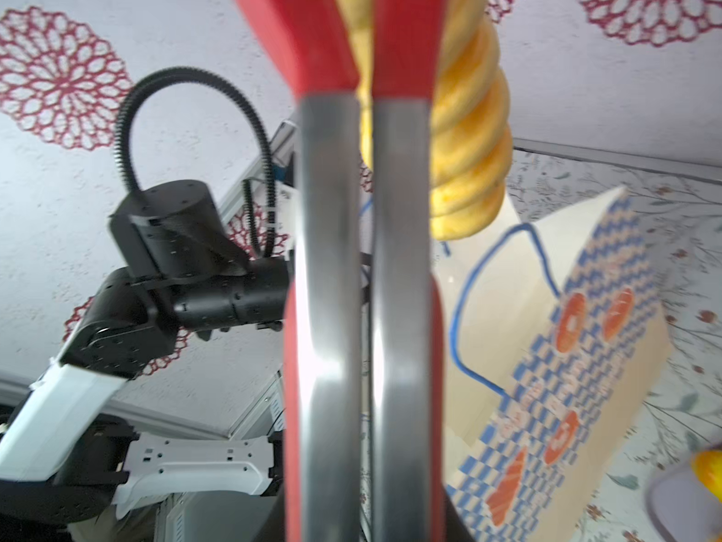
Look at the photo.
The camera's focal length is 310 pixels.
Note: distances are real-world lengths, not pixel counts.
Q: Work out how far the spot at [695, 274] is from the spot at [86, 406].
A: about 71.2 cm
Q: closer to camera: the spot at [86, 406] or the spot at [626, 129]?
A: the spot at [86, 406]
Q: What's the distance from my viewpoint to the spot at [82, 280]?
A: about 55.9 cm
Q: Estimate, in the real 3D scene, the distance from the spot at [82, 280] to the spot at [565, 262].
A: about 73.5 cm
